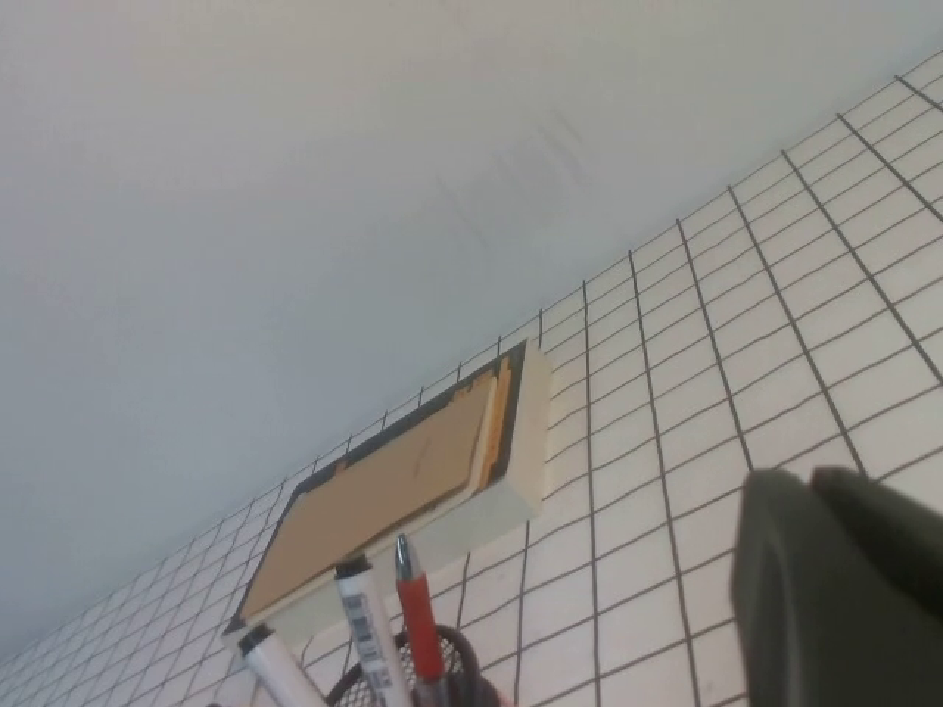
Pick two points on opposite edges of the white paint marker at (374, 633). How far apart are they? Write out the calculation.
Real span: about 1.4 cm
Edges: (354, 640), (390, 629)
Span in the image = sqrt((390 - 354)^2 + (640 - 629)^2) = 38 px
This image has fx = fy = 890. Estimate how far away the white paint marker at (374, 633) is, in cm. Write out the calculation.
Depth = focal length * real span / span in the image = 890 * 1.4 / 38 = 32.8 cm
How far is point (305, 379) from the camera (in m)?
0.890
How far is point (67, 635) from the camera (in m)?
1.073
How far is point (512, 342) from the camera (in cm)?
80.2
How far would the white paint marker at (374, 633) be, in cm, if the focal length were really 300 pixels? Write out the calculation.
Depth = focal length * real span / span in the image = 300 * 1.4 / 38 = 11.1 cm
